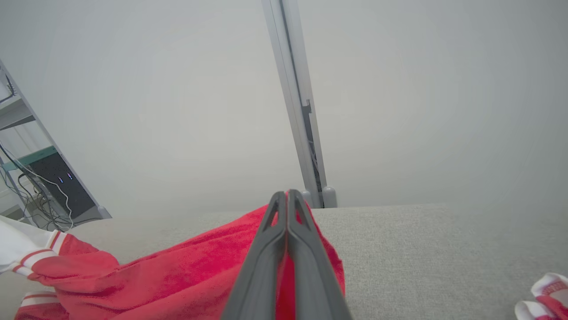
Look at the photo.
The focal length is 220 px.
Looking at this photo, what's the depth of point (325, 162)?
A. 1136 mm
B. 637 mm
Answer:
B.
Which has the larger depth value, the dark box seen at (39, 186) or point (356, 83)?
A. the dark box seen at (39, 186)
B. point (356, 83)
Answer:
A.
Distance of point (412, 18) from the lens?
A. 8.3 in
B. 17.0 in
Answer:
B.
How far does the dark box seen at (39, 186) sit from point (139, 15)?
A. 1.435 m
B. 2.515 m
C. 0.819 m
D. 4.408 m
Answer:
A.
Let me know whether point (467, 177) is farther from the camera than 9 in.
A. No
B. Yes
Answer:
B.
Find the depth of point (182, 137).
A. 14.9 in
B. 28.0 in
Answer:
B.
